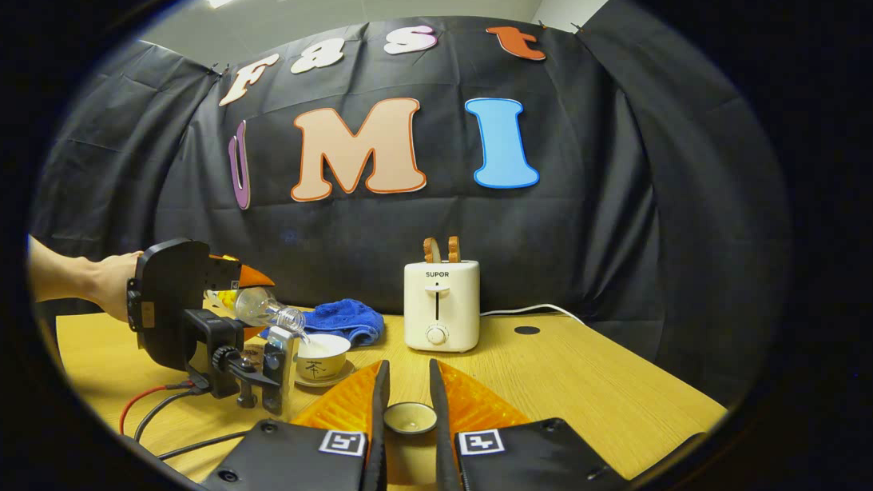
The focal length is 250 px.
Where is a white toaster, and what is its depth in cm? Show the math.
Pixel: (442, 284)
Endpoints: (403, 306), (478, 306)
Apparent size = 478 - 403 = 75 px
Real size ≈ 12.5 cm
Depth = focal length · real size / apparent size = 250 · 12.5 / 75 = 41.7 cm
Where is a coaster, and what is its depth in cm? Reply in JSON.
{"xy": [300, 380], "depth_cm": 26.1}
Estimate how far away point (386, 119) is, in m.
0.606
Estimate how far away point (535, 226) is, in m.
0.559
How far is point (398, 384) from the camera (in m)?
0.296
